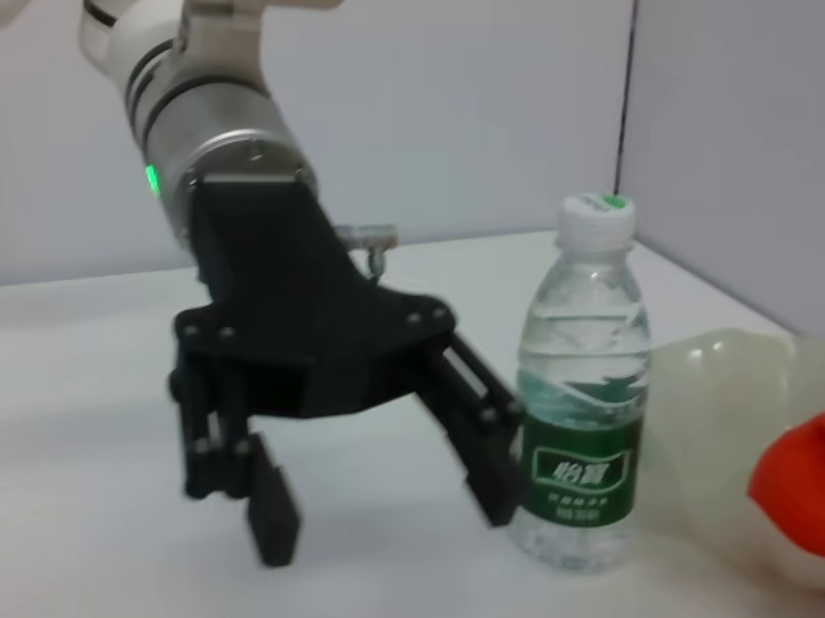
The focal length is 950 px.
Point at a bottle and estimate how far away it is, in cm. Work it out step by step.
Pixel: (585, 346)
Edges: (565, 568), (599, 195)
Apparent size = sqrt((599 - 565)^2 + (568 - 195)^2) = 375 px
Real size: about 17.8 cm
Depth = focal length * real size / apparent size = 950 * 17.8 / 375 = 45.1 cm
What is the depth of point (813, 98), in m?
0.66
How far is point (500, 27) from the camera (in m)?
0.84
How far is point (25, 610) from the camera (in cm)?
44.1
